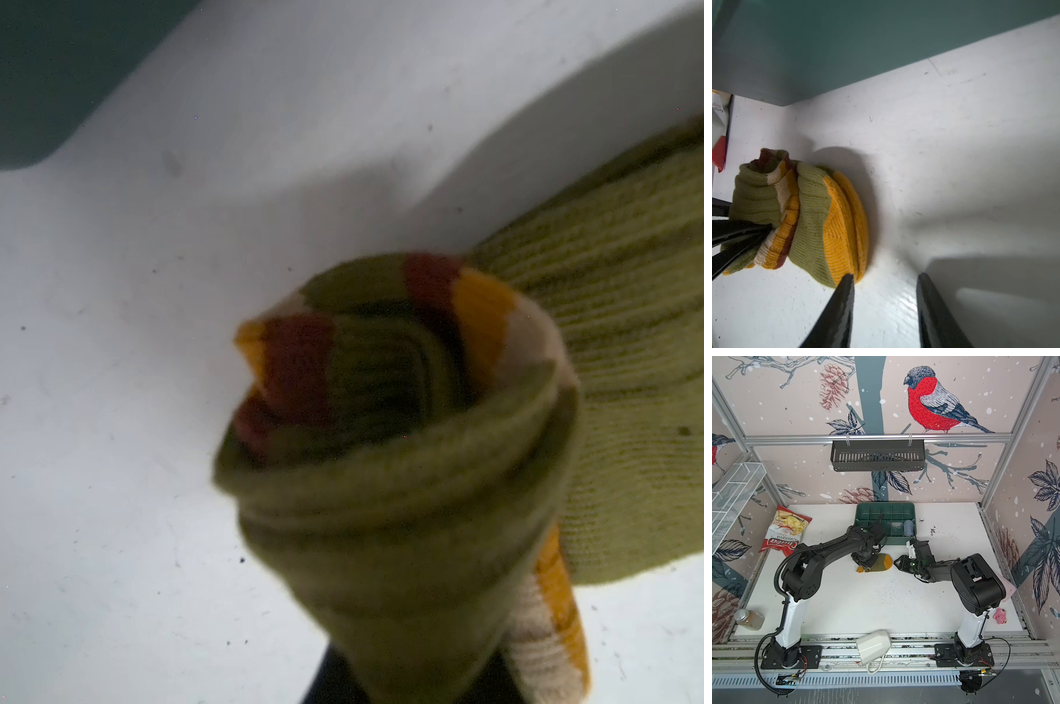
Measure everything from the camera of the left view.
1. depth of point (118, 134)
roughly 9.2 cm
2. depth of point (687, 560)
roughly 8.7 cm
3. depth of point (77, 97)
roughly 8.2 cm
